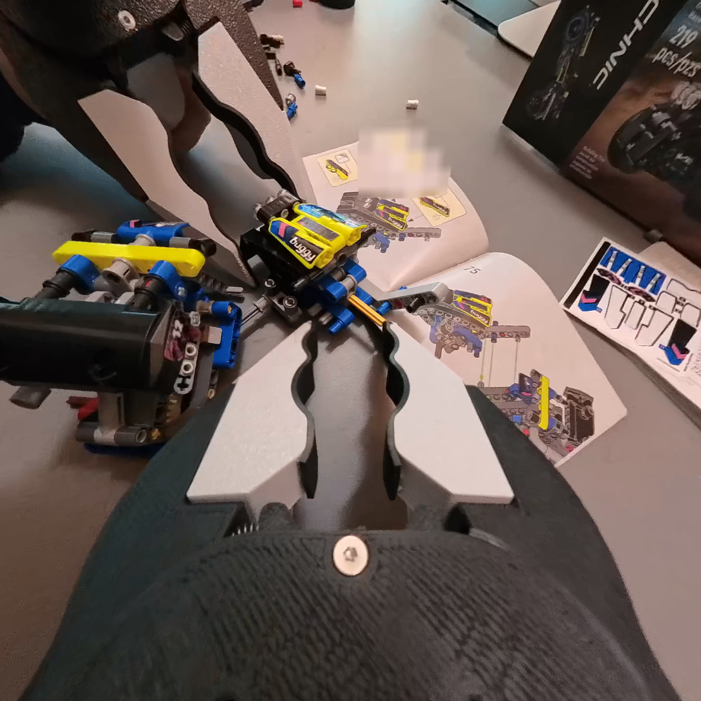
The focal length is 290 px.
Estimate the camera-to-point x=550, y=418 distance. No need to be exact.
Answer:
~16 cm
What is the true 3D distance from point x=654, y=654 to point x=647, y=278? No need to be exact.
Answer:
~21 cm
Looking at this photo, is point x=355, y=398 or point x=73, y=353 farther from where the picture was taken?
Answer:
point x=355, y=398
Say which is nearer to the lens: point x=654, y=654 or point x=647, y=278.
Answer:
point x=654, y=654
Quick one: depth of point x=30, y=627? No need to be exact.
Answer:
~12 cm
